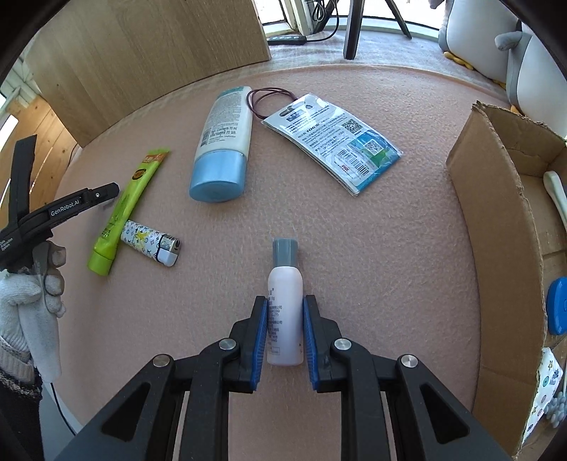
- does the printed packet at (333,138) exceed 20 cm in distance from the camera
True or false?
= False
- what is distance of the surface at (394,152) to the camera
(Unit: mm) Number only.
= 138
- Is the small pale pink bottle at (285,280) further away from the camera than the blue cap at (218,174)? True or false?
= False
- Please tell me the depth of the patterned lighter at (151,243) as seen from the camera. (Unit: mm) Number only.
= 157
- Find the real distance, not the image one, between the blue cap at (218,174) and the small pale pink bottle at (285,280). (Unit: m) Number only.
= 0.085
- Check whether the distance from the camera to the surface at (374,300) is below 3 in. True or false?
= False
